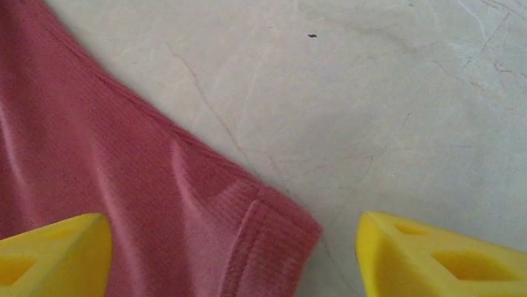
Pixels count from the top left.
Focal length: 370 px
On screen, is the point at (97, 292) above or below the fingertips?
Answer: below
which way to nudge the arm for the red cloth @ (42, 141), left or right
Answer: left
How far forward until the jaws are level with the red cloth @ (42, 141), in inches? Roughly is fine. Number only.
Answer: 2
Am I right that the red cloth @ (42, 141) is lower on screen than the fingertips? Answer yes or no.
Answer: no
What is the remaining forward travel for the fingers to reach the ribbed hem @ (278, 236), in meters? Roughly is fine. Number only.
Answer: 0.01
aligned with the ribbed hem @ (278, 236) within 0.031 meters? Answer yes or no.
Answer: yes
